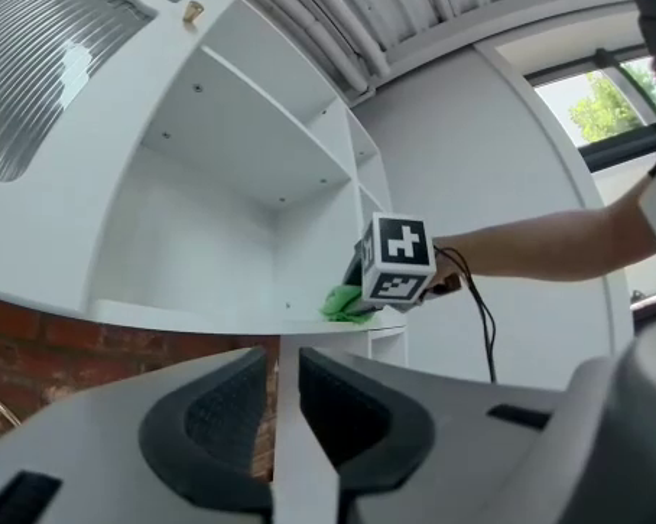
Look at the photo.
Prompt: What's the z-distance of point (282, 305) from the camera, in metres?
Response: Its depth is about 0.517 metres.

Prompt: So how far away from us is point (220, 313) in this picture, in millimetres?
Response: Somewhere near 407 millimetres.

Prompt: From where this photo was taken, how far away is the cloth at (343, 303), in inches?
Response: Roughly 14.9 inches.

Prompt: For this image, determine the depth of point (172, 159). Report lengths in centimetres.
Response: Looks like 34.0 centimetres.

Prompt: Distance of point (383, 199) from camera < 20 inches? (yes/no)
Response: No.

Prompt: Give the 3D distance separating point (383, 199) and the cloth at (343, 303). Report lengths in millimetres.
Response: Close to 510 millimetres.

